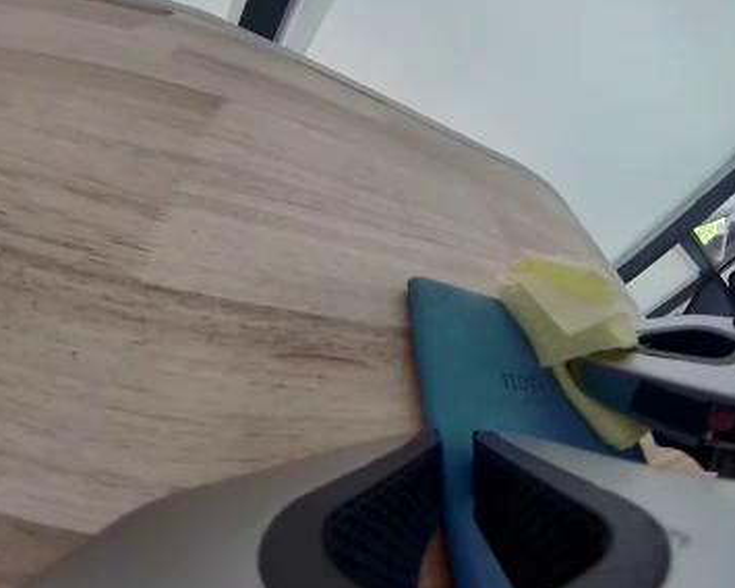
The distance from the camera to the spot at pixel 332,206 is 17 cm.
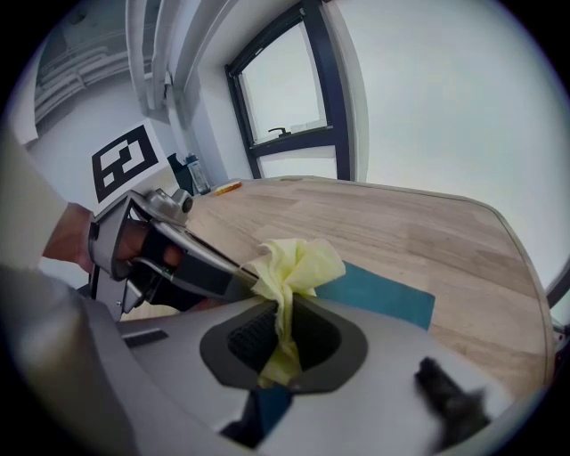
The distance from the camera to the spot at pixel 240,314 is 7 cm.
